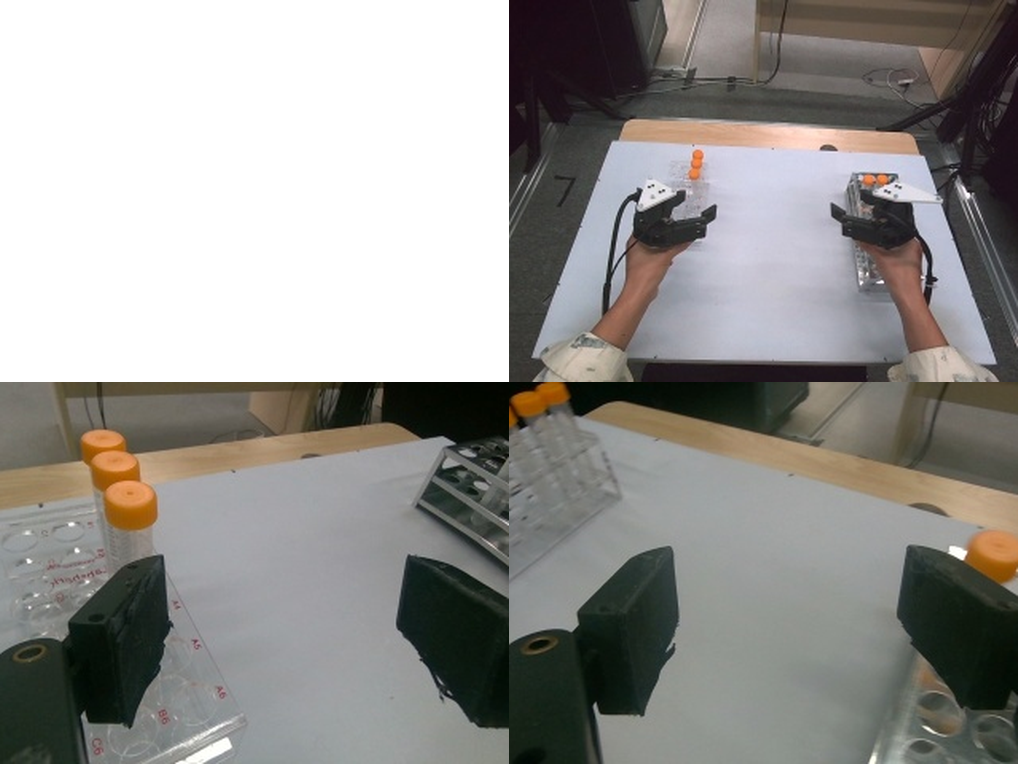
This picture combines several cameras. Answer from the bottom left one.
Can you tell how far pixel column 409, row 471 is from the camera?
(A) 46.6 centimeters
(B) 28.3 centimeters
A
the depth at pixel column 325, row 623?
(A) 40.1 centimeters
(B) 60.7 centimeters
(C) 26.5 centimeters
C
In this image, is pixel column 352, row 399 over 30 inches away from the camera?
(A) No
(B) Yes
B
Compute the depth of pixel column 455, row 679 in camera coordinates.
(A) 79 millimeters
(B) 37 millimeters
A
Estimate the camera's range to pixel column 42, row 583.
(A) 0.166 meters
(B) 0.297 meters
A
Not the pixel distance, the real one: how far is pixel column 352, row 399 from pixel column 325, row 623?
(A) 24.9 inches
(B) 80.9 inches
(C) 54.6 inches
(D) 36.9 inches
C
